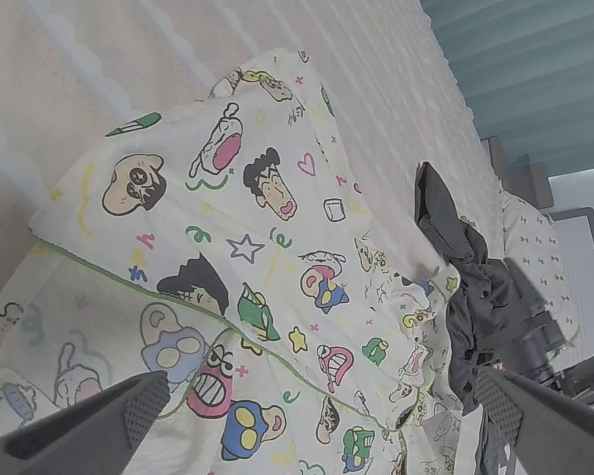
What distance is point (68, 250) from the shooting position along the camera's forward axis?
6.06 inches

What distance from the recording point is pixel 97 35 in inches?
6.93

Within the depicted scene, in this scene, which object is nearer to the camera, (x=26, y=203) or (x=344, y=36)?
(x=26, y=203)

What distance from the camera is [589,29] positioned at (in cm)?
89.8

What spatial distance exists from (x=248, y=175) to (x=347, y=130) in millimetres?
192

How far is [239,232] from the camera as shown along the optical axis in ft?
0.787

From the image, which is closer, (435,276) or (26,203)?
(26,203)

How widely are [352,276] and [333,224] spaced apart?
0.190 ft

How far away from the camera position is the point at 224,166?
0.234 meters

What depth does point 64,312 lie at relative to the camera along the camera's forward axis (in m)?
0.151

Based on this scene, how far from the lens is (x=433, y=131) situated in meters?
0.677

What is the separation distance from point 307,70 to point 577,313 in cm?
151.6

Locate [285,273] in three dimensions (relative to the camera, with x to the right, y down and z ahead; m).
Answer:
(-0.009, 0.029, 0.270)

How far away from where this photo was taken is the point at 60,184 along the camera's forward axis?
5.91 inches

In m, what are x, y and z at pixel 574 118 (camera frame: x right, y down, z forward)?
(1.447, -0.603, 1.302)

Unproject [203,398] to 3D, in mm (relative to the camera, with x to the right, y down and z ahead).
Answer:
(-58, 99, 190)

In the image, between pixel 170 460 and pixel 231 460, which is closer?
pixel 170 460

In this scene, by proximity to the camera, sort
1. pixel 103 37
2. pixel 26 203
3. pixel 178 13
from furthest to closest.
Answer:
pixel 178 13 → pixel 103 37 → pixel 26 203

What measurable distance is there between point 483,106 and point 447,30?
17.43 inches

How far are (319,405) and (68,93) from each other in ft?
0.976

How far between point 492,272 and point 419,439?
0.326m

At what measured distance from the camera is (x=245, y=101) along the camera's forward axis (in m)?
0.230

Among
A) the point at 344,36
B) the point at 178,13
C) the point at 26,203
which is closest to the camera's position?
the point at 26,203
